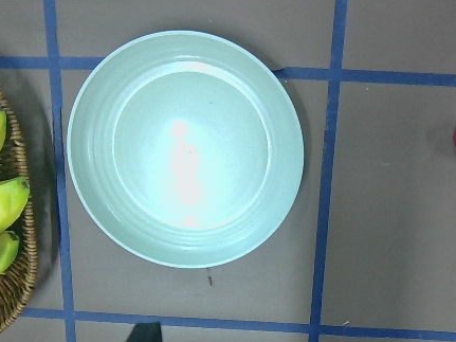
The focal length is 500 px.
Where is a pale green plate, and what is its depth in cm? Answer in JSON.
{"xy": [186, 146], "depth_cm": 42.7}
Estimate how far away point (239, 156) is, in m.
0.428
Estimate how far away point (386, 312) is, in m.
0.471
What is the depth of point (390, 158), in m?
0.432
